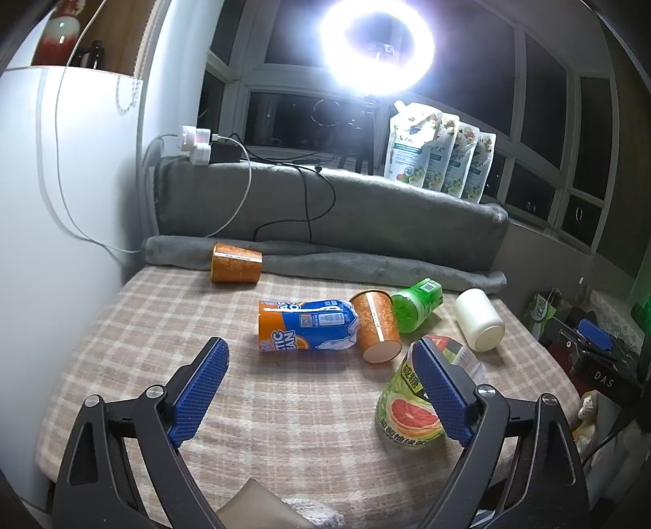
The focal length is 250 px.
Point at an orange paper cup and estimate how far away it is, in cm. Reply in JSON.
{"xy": [376, 325], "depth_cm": 29.7}
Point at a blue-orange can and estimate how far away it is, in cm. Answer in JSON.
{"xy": [305, 325], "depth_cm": 28.3}
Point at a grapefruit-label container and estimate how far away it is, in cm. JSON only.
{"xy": [411, 407], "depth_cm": 18.2}
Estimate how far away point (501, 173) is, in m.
1.17
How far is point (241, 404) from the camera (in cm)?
22.5
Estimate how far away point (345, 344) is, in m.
0.30
